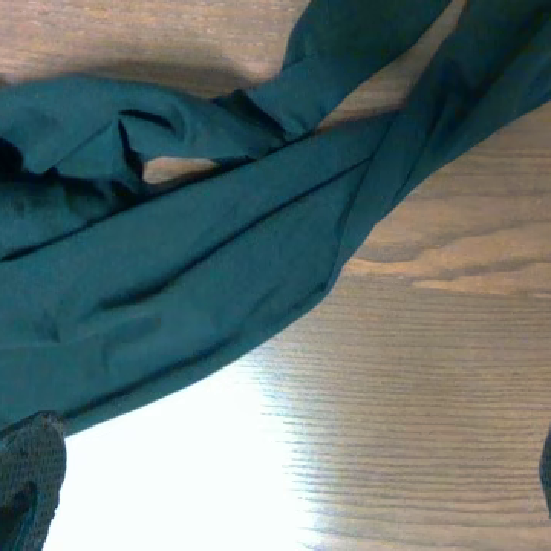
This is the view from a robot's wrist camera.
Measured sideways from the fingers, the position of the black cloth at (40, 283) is 16.2 cm left.
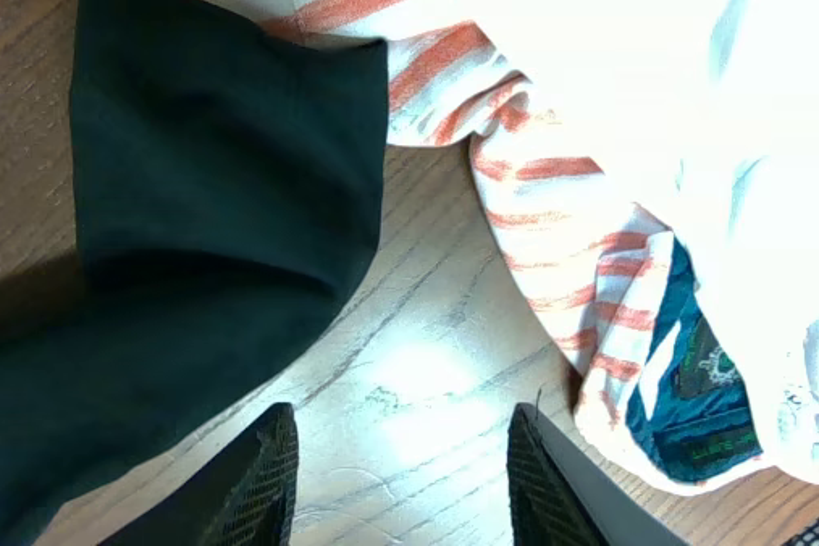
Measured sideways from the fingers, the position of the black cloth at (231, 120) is 5.4 cm left.
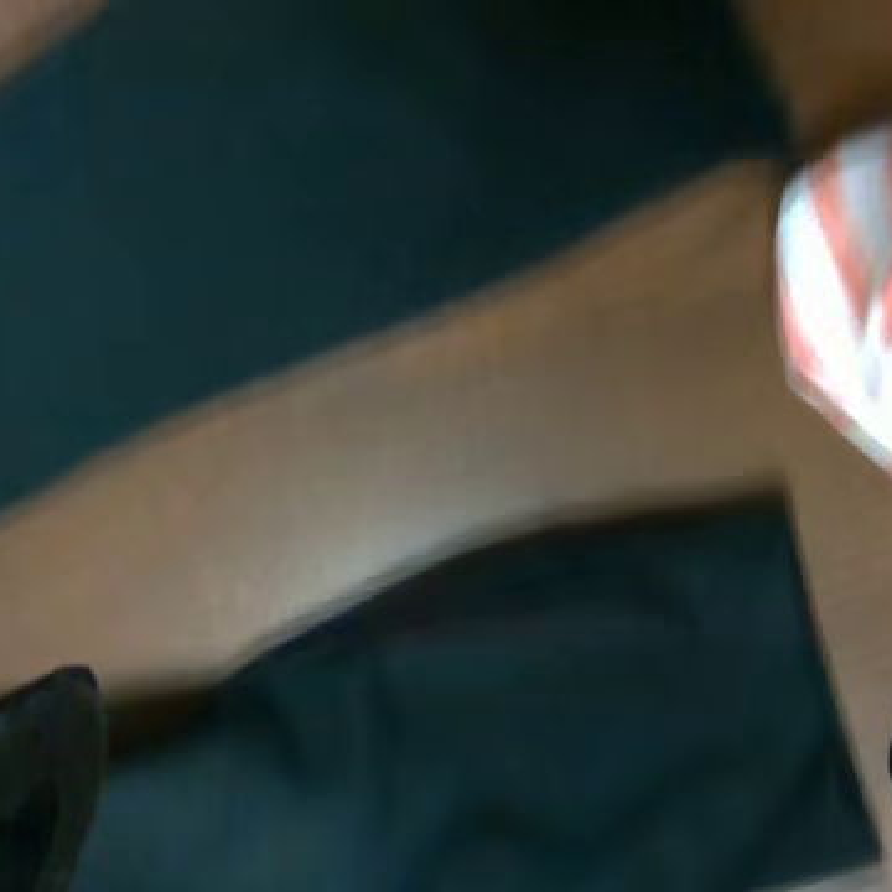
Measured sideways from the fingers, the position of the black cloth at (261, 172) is 7.3 cm left.
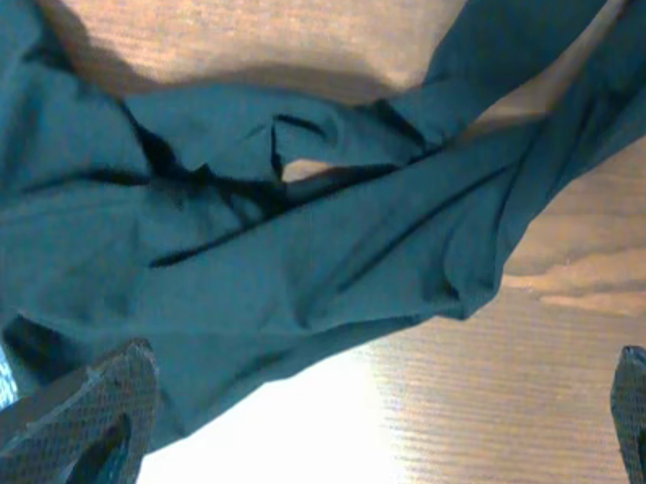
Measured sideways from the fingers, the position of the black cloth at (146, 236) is 13.1 cm left.
